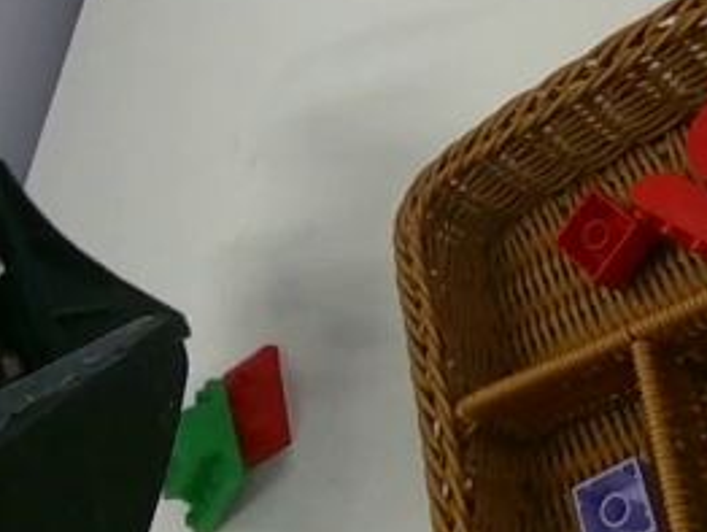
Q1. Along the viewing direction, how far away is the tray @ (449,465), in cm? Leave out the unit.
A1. 43.3

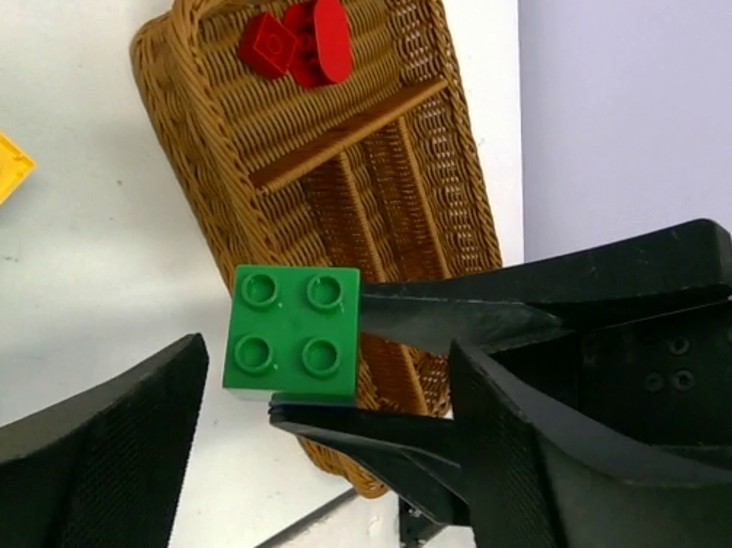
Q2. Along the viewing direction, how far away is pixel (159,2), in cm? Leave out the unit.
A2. 35.8

